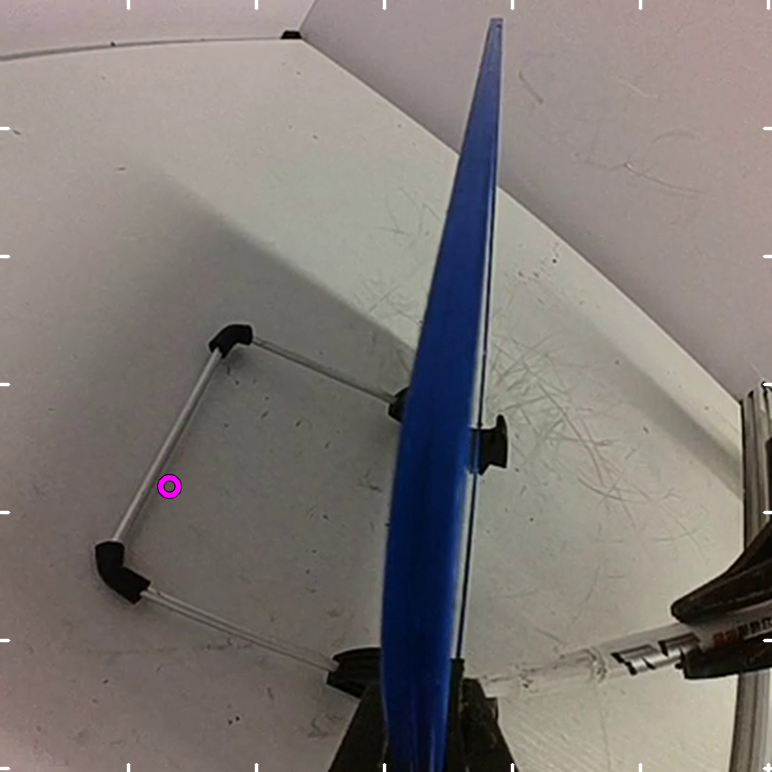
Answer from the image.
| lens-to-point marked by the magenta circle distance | 10.2 inches |
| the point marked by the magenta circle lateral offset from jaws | 4.5 inches left |
